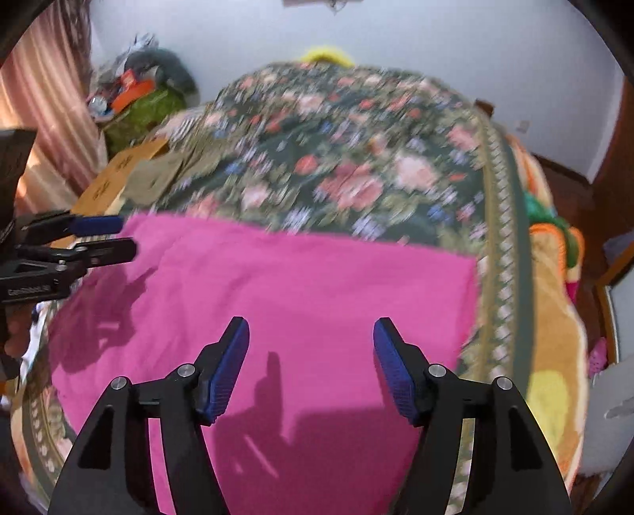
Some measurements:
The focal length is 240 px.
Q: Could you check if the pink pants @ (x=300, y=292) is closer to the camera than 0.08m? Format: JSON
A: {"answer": false}
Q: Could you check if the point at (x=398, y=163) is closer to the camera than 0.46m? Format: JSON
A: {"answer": true}
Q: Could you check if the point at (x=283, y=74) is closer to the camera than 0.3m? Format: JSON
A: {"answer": false}
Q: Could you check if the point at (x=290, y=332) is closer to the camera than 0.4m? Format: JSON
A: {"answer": true}
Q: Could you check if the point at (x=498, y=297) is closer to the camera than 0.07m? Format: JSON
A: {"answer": false}
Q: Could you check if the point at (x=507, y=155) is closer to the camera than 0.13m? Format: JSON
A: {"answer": false}
